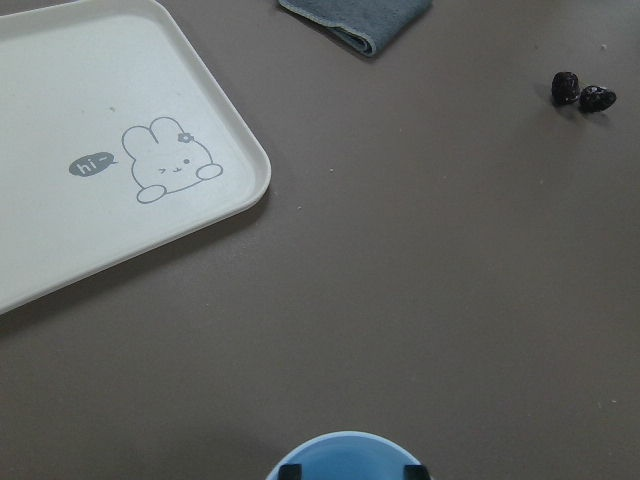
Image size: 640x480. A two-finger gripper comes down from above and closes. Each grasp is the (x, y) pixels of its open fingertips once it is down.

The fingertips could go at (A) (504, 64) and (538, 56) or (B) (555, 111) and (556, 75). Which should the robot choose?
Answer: B

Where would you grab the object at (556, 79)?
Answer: [[539, 65], [580, 124]]

